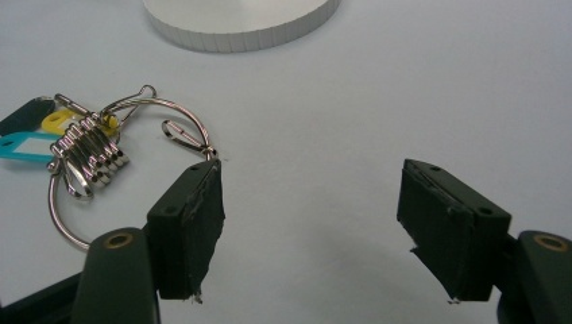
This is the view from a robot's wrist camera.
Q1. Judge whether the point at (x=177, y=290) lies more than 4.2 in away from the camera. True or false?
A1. False.

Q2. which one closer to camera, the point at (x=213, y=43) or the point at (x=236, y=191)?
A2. The point at (x=236, y=191).

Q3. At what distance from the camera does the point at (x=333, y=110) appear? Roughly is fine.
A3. About 7 in.

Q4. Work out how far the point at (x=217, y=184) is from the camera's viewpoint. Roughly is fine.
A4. About 3 in.

